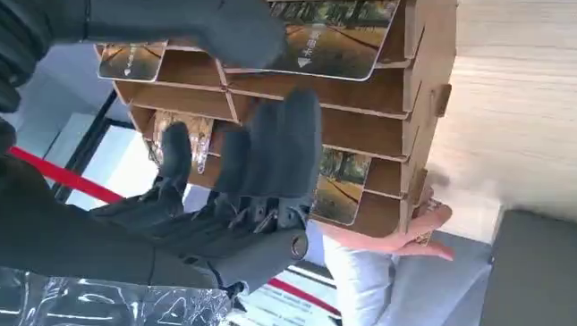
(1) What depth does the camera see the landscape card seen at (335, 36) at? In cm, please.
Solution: 15
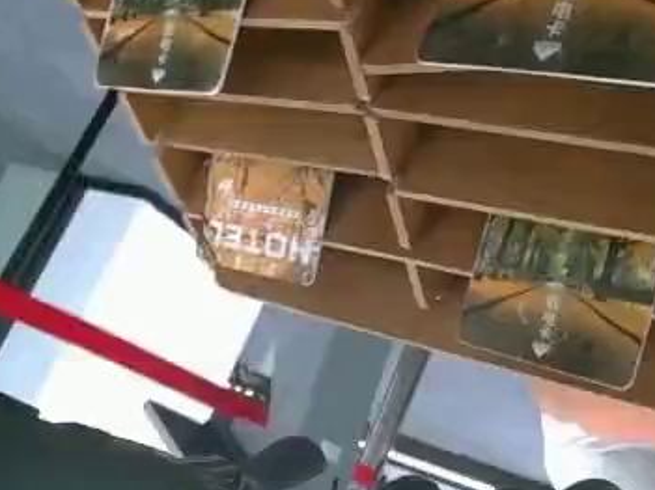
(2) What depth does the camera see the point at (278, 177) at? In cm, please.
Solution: 28
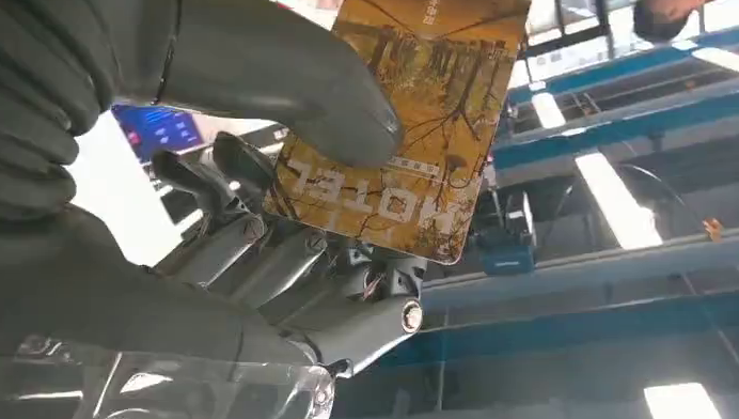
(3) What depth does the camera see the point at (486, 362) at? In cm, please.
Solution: 253
